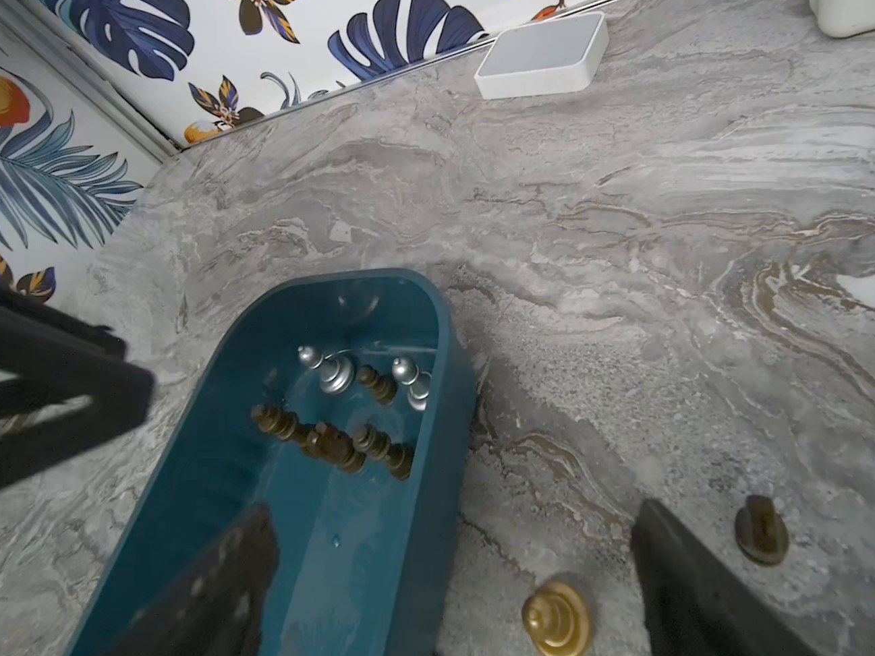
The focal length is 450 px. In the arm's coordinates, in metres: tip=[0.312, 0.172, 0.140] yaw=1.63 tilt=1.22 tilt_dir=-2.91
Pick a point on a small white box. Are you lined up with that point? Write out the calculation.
Small white box: pixel (542, 55)
Spot straight below the gripper: (589, 608)
Gap right in the picture ≈ 0.030 m (as if seen from straight overhead; perspective puts the point's pixel left of the landing spot)
Gap up in the picture ≈ 0.362 m
Picture right, in the arm's axes = (cos(yaw), sin(yaw)) = (cos(1.63), sin(1.63)) = (-0.059, 0.998)
Picture up, in the arm's axes = (-sin(yaw), cos(yaw)) = (-0.998, -0.059)
Move = gap right * picture right + gap up * picture up = 0.030 * (-0.059, 0.998) + 0.362 * (-0.998, -0.059) = (-0.363, 0.009) m
Target = tip + move = (0.312, 0.172) + (-0.363, 0.009) = (-0.051, 0.181) m
Distance to move = sqrt((-0.363)^2 + 0.009^2) = 0.363 m
Lined up (within 0.02 m)? 0.363 >= 0.02, so no
